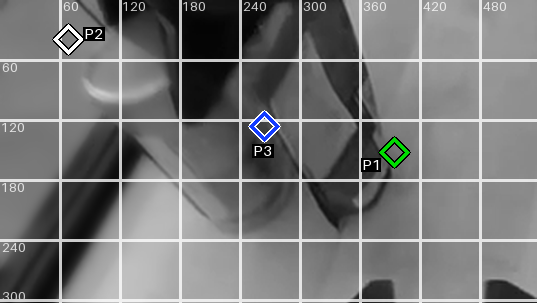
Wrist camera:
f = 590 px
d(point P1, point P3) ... 0.085 m
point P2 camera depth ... 2.305 m
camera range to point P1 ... 0.327 m
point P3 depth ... 0.284 m
